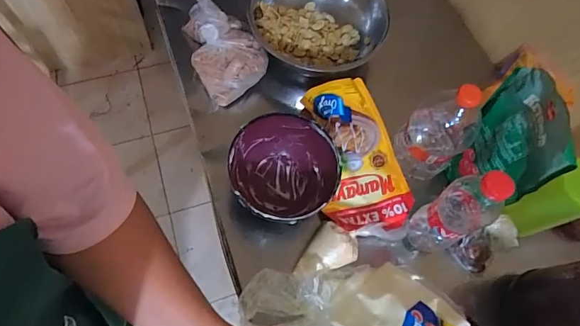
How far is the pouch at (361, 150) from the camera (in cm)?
66.3
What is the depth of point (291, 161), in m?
0.58
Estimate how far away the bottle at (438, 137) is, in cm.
61.1
